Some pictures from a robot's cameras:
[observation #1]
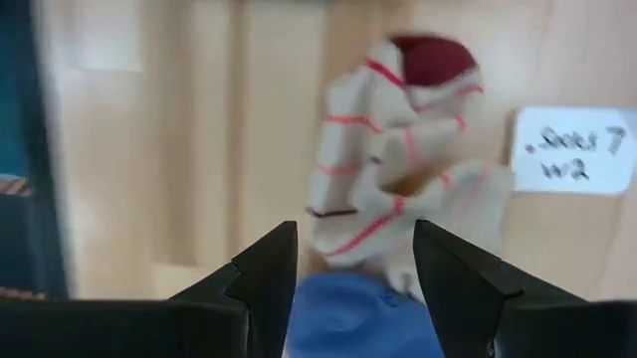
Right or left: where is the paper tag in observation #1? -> right
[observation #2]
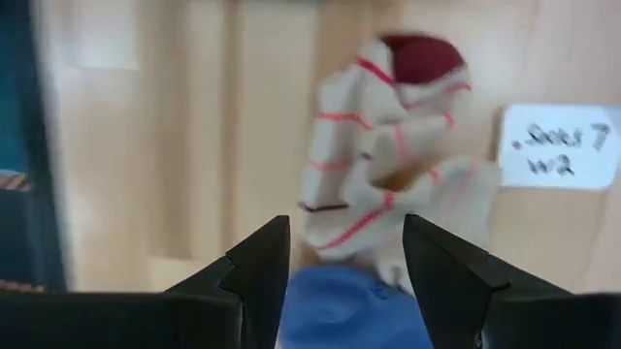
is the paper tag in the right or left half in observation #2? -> right
